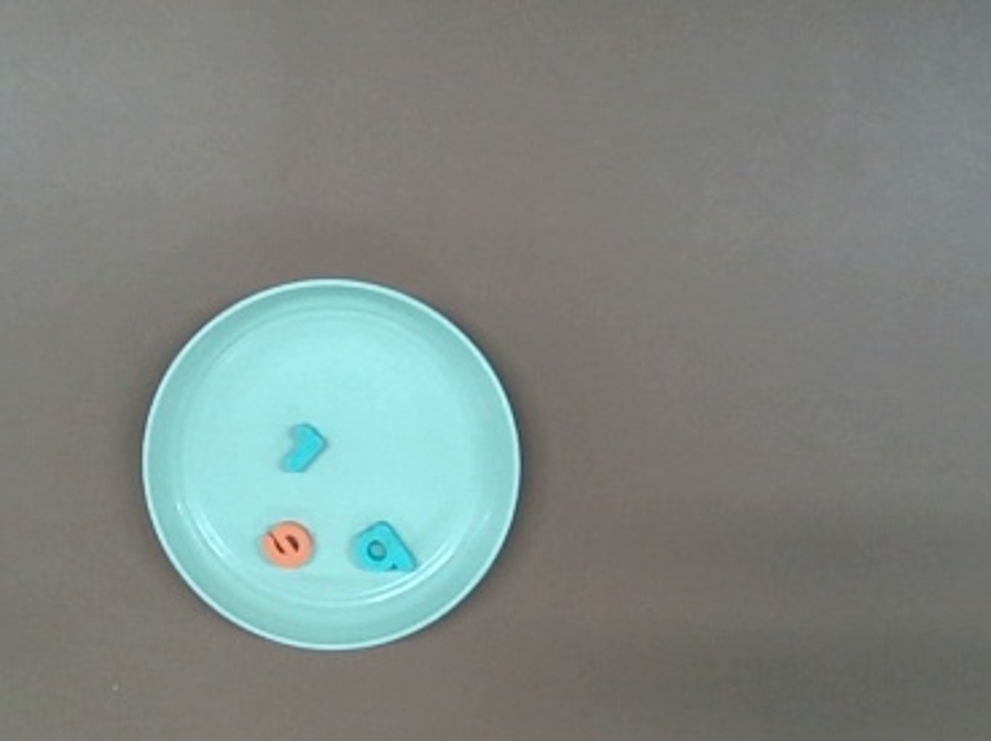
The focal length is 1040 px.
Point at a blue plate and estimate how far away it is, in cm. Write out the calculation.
Position in the image: (334, 409)
Edge pixels: (143, 464), (519, 464)
Apparent span = 519 - 143 = 376 px
Real span ≈ 20.0 cm
Distance = focal length · real span / apparent span = 1040 · 20.0 / 376 = 55.3 cm
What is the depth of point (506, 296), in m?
0.56
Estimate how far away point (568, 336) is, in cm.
56.0
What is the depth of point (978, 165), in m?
0.54
